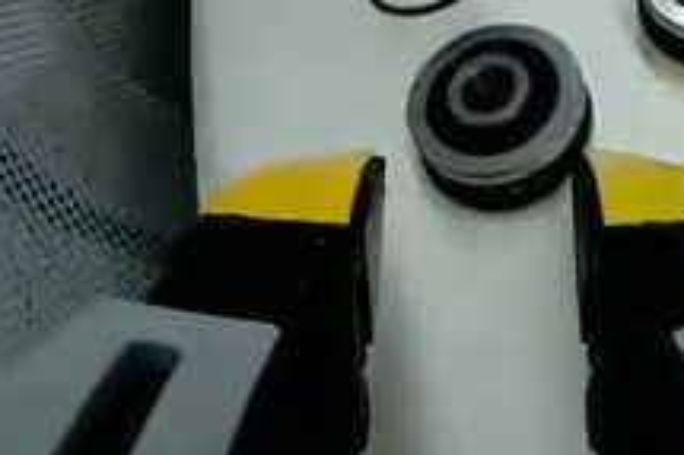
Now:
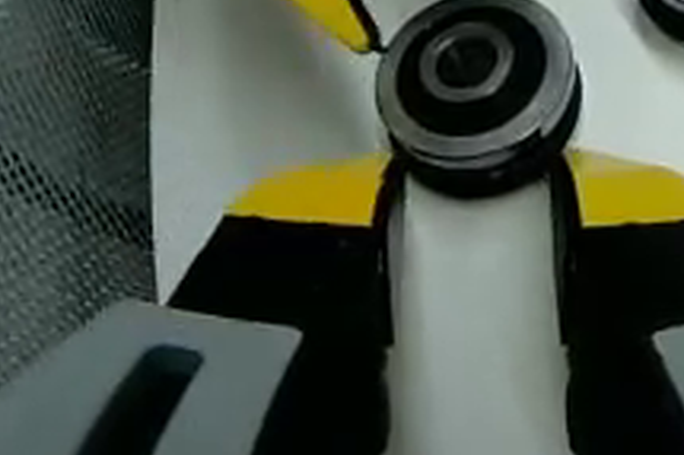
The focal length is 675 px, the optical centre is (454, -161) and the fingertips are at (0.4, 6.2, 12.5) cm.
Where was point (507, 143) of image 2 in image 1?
[527, 161]
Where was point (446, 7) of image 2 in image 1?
[469, 41]
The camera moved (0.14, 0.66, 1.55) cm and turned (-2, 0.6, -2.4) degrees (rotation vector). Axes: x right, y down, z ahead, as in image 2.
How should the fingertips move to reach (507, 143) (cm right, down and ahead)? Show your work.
Match in image 1: (527, 161)
Lens distortion: too large to triangulate
Depth ≈ 11.6 cm
Right of the camera ≈ 1.0 cm
Down from the camera ≈ 5.6 cm
Offset = (right, down, depth) - fingertips = (1.0, 5.6, 11.6) - (0.4, 6.2, 12.5) = (0.6, -0.6, -0.9) cm
Between the fingers? yes
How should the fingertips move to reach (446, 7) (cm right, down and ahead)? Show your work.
Match in image 1: (469, 41)
Lens distortion: small
With the camera's turn undone = (469, 41) rotated by (2, -0.6, 2.4) degrees = (454, 16)
Disparity in y = 16 - 7 = 9 px, too small to triangulate
Depth ≈ 14.5 cm
Right of the camera = (x - centre x) · depth / focal length = (446 - 454) · 14.5 / 675 = -0.2 cm
Down from the camera = (y - centre y) · depth / focal length = (7 - (-161)) · 14.5 / 675 = 3.6 cm
Offset = (right, down, depth) - fingertips = (-0.2, 3.6, 14.5) - (0.4, 6.2, 12.5) = (-0.6, -2.6, 2.0) cm
Between the fingers? no
